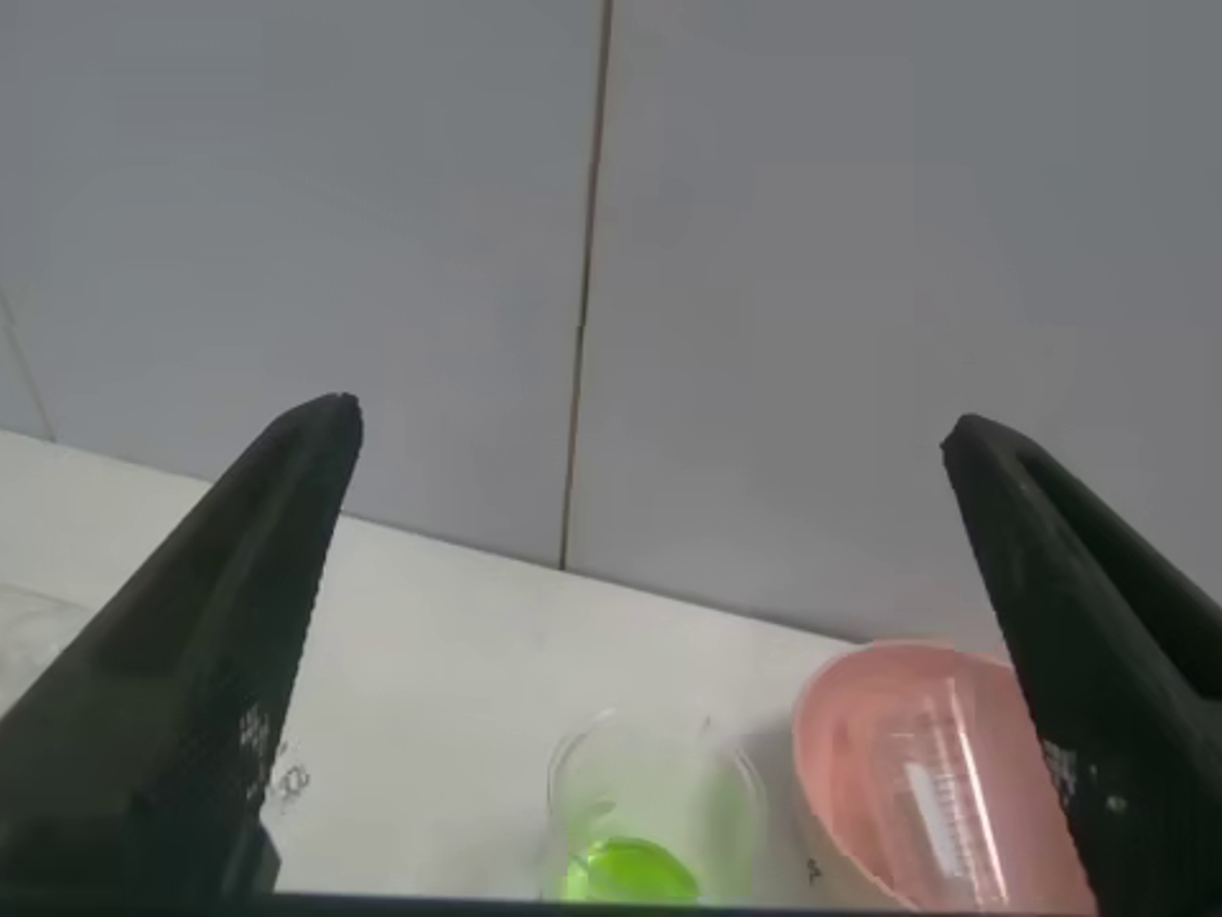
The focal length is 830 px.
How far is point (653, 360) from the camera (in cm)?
44.2
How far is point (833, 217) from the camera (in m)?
0.37
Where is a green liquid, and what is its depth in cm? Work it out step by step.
Pixel: (625, 869)
Edge pixels: (566, 871), (688, 871)
Apparent size = 688 - 566 = 122 px
Real size ~ 5.6 cm
Depth = focal length * real size / apparent size = 830 * 5.6 / 122 = 38.1 cm
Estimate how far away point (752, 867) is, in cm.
39.0
